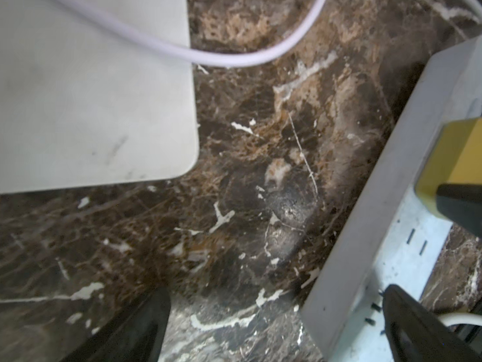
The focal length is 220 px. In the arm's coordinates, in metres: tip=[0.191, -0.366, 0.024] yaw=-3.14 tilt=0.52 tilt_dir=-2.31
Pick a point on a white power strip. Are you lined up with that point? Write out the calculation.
White power strip: pixel (392, 238)
Going straight down, the gripper lands at: (258, 272)
Error right in the image: about 0.053 m
Error up in the image: about 0.021 m
Image right, in the arm's axes = (cos(yaw), sin(yaw)) = (cos(-3.14), sin(-3.14)) = (-1.000, -0.002)
Image up, in the arm's axes = (-sin(yaw), cos(yaw)) = (0.002, -1.000)
Move = error right * image right + error up * image up = 0.053 * (-1.000, -0.002) + 0.021 * (0.002, -1.000) = (-0.053, -0.021) m
Goal = tip + move = (0.191, -0.366) + (-0.053, -0.021) = (0.138, -0.387) m
Length of the move = sqrt((-0.053)^2 + (-0.021)^2) = 0.057 m
Lined up (within 0.02 m)? 0.057 >= 0.02, so no
